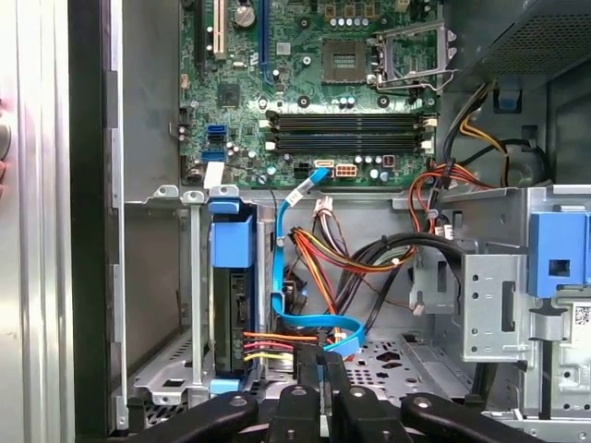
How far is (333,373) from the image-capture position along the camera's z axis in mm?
128

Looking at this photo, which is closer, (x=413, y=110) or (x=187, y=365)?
(x=187, y=365)

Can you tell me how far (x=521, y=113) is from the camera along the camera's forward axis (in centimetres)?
34.7

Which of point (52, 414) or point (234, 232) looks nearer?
point (234, 232)

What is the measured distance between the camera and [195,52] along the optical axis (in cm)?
34.4

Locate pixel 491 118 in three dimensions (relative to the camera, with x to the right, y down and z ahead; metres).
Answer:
(0.189, -0.104, 0.349)

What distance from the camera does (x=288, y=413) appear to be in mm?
97

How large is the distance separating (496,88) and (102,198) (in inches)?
13.64

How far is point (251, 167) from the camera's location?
1.150 ft

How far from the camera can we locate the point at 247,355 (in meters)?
0.212

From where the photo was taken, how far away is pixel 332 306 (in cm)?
29.5

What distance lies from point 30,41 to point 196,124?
201 millimetres

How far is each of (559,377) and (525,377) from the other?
1.8 centimetres

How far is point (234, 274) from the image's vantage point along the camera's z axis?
21.6 centimetres

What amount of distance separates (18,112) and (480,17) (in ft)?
1.448

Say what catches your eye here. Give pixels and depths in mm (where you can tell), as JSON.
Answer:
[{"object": "disk", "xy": [229, 314], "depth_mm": 217}, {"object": "blue data cable", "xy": [314, 321]}]

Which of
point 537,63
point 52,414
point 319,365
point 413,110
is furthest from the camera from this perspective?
point 52,414

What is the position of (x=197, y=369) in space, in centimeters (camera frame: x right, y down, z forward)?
(-5.9, 8.6, 21.8)
